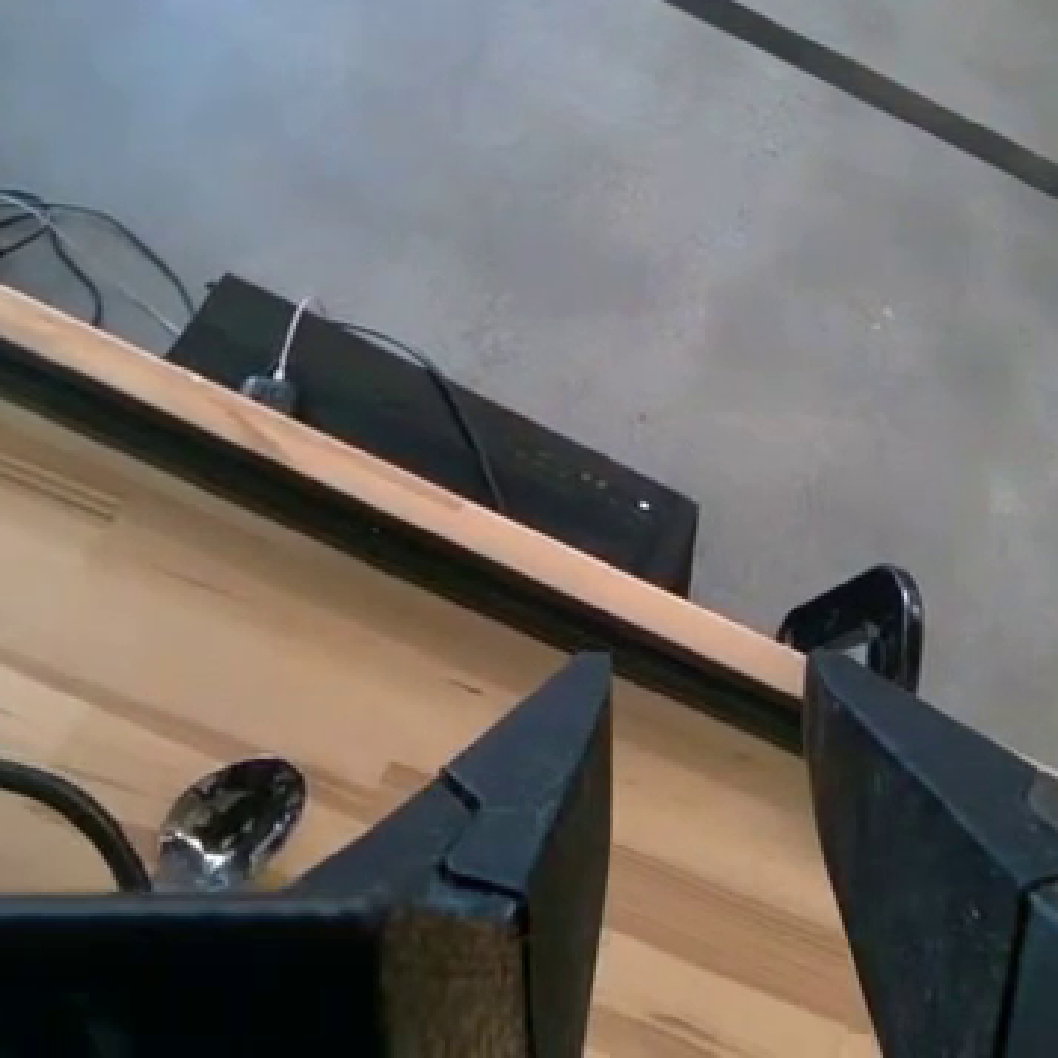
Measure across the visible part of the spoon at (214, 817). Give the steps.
Real size ≈ 4.1 cm
Opposite edges: (187, 790), (260, 863)
Size in pixels = √((260 - 187)² + (863 - 790)²) = 103 px
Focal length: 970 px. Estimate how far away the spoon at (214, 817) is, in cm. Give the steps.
Depth = focal length × real size / size in pixels = 970 × 4.1 / 103 = 38.6 cm
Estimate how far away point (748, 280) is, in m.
1.537
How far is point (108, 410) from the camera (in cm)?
39.9
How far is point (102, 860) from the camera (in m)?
0.362
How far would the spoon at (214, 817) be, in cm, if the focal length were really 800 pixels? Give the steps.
Depth = focal length × real size / size in pixels = 800 × 4.1 / 103 = 31.8 cm
